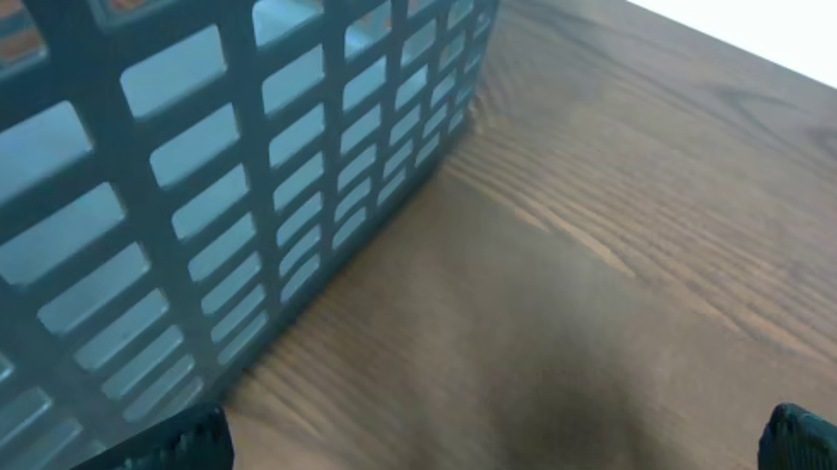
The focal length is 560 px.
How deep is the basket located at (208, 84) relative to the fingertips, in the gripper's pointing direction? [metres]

0.064 metres

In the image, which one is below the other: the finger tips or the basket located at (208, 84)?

the finger tips

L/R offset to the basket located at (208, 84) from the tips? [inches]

2.6 inches left

